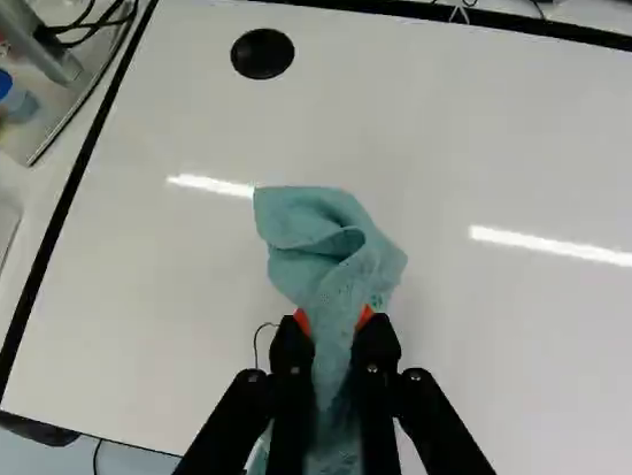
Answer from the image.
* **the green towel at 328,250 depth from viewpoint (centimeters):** 16.5
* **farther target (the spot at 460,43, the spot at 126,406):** spot at 460,43
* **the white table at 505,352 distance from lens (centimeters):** 26.4
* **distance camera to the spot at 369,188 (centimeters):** 33.3
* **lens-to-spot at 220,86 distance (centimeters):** 39.1
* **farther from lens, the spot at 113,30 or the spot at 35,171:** spot at 113,30
